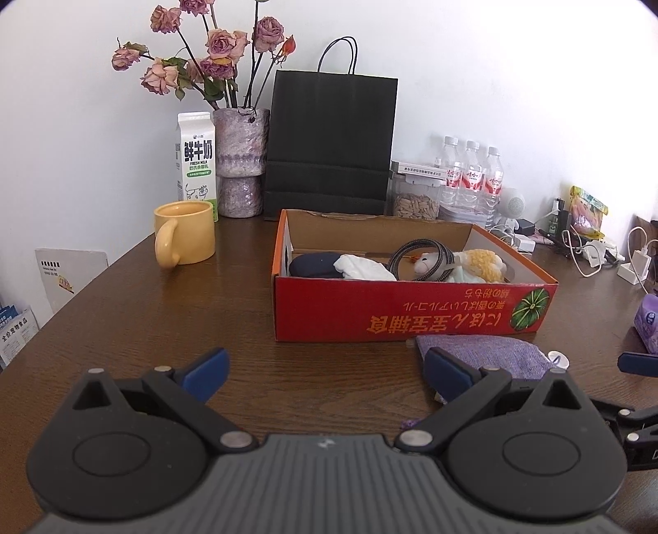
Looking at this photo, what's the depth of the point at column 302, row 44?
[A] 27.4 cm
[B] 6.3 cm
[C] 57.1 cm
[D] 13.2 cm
C
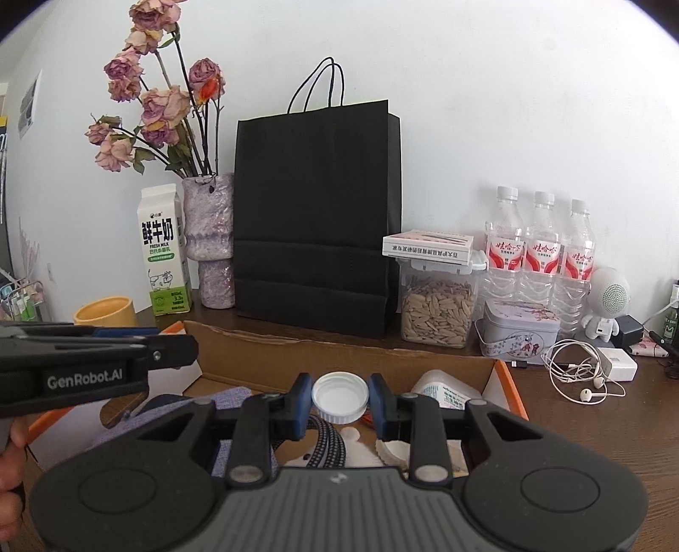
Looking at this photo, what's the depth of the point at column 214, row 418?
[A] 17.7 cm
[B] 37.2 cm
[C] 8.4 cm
C
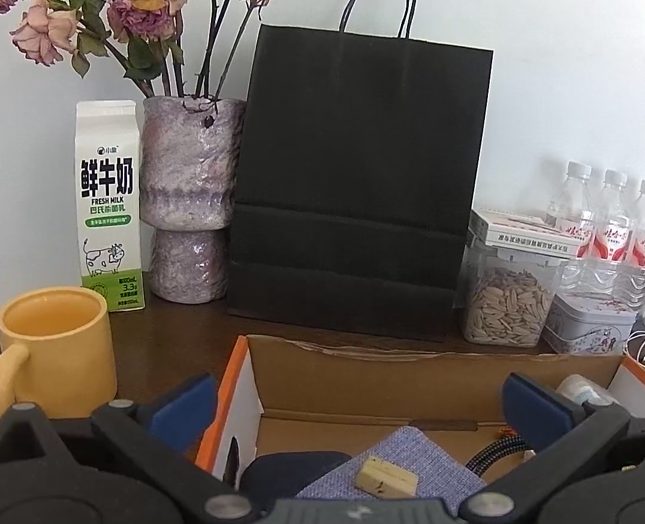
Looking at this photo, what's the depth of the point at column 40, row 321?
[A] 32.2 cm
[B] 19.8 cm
A
